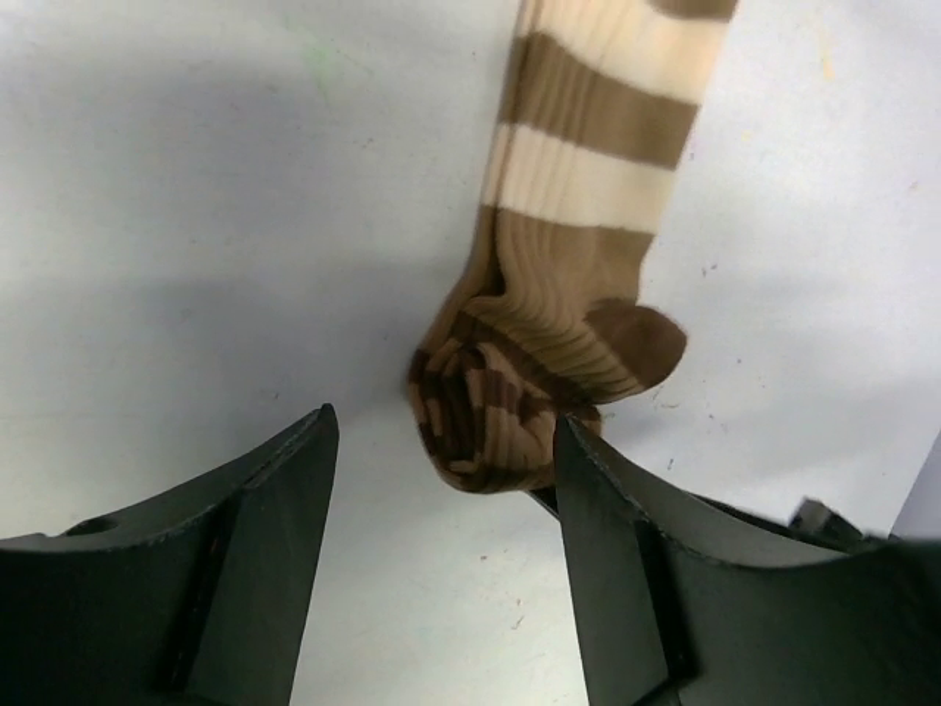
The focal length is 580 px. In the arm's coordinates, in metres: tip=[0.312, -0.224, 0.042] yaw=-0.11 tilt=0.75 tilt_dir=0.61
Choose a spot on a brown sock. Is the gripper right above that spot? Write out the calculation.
Brown sock: pixel (540, 337)
Where the gripper would land: (384, 376)
Gap right in the picture ~ 0.050 m
Gap up in the picture ~ 0.006 m
Picture right, in the arm's axes = (cos(yaw), sin(yaw)) = (cos(-0.11), sin(-0.11)) = (0.994, -0.110)
Picture up, in the arm's axes = (-sin(yaw), cos(yaw)) = (0.110, 0.994)
Move = gap right * picture right + gap up * picture up = 0.050 * (0.994, -0.110) + 0.006 * (0.110, 0.994) = (0.050, 0.000) m
Target = tip + move = (0.312, -0.224) + (0.050, 0.000) = (0.362, -0.224) m
Length of the move = sqrt(0.050**2 + 0.000**2) = 0.050 m
Lined up (within 0.02 m)? 0.050 >= 0.02, so no
